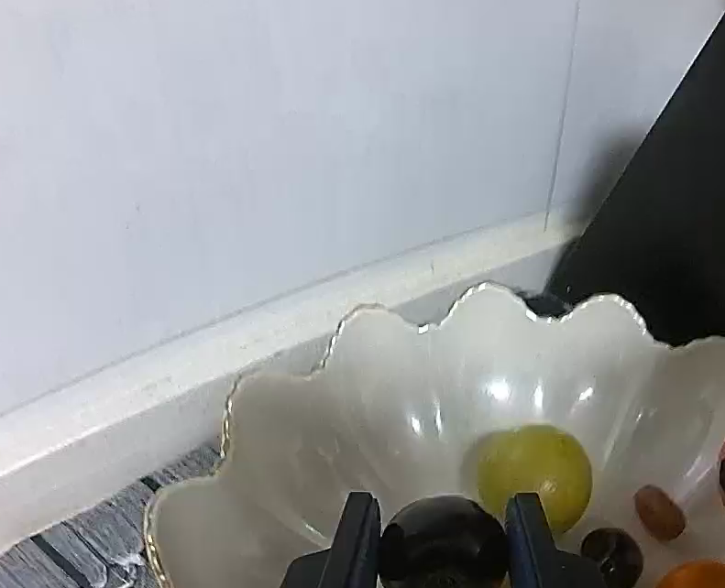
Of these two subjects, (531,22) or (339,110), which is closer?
(339,110)

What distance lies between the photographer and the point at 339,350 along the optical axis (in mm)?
240

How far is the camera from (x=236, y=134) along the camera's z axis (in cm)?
22.6

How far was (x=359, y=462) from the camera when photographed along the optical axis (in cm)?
23.1

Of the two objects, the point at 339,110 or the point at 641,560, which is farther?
the point at 339,110

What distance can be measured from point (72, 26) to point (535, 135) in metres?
0.255

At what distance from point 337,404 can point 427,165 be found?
0.134 meters

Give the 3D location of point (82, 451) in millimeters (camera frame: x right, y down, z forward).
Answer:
(-134, 69, 235)

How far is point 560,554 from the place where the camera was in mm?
88

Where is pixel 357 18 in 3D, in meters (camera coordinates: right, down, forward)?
(-0.005, -0.120, 0.225)

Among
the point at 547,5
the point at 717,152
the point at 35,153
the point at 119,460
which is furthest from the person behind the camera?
the point at 547,5

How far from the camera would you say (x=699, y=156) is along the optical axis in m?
0.225

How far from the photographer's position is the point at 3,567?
0.681 feet

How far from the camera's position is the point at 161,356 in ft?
0.841

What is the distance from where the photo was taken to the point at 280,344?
278mm

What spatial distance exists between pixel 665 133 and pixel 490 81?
0.310ft

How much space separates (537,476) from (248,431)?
11.2cm

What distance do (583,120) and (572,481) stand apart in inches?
9.29

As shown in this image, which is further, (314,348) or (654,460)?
(314,348)

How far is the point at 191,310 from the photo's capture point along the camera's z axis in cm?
25.7

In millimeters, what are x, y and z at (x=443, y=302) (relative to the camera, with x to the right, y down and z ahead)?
(46, 5, 322)

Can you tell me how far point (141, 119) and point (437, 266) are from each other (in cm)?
18.5

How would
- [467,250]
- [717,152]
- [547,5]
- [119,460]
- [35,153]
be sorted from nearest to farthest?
[35,153]
[717,152]
[119,460]
[547,5]
[467,250]
